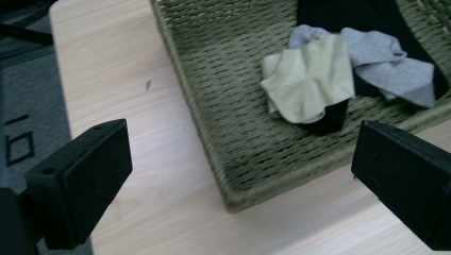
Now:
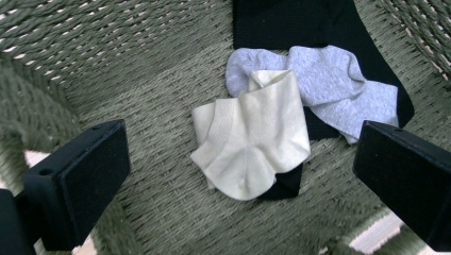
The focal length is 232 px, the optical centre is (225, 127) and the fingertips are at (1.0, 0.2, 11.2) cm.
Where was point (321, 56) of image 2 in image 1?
[368, 36]
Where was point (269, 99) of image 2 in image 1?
[327, 45]
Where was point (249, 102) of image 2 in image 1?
[310, 49]
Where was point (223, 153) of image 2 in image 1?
[287, 81]
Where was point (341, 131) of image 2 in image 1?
[381, 88]
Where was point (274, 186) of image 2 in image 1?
[323, 120]
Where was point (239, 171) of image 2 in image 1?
[297, 99]
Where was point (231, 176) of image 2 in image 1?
[289, 103]
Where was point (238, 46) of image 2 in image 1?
[301, 23]
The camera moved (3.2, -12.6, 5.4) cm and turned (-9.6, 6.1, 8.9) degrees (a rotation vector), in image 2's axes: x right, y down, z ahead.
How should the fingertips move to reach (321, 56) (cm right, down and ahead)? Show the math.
Same point in image 1: (368, 36)
Lens distortion: small
With the camera's turn undone = (368, 36) rotated by (9.6, -6.1, -8.9) degrees = (328, -26)
Disparity in y = -26 - 56 = -82 px
Pixels from centre = -26 - 127 = -153 px
Depth = (focal length * move down - pixels from centre * move ahead) / disparity = (232 * (-12.6) - (-153) * 5.4) / (-82) = (-2923.2 - (-826.2)) / (-82) = -2097 / (-82) = 25.6 cm
Right of the camera ~ 10.7 cm
Down from the camera ~ -7.9 cm
Offset = (right, down, depth) - fingertips = (10.7, -7.9, 25.6) - (1.0, 0.2, 11.2) = (9.7, -8.1, 14.4) cm
Would the fingertips close on that exact spot? no
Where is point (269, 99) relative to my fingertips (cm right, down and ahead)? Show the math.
Same point in image 1: (327, 45)
Lens distortion: small
With the camera's turn undone = (327, 45) rotated by (9.6, -6.1, -8.9) degrees = (288, -12)
Disparity in y = -12 - 99 = -111 px
Pixels from centre = -12 - 127 = -139 px
Depth = (focal length * move down - pixels from centre * move ahead) / disparity = (232 * (-12.6) - (-139) * 5.4) / (-111) = (-2923.2 - (-750.6)) / (-111) = -2172.6 / (-111) = 19.6 cm
Right of the camera = (x - centre x) * depth / focal length = (269 - 225) * 19.6 / 232 = 3.7 cm
Down from the camera = (y - centre y) * depth / focal length = (99 - 127) * 19.6 / 232 = -2.4 cm
Offset = (right, down, depth) - fingertips = (3.7, -2.4, 19.6) - (1.0, 0.2, 11.2) = (2.7, -2.6, 8.4) cm
Would the fingertips close on that exact spot? no
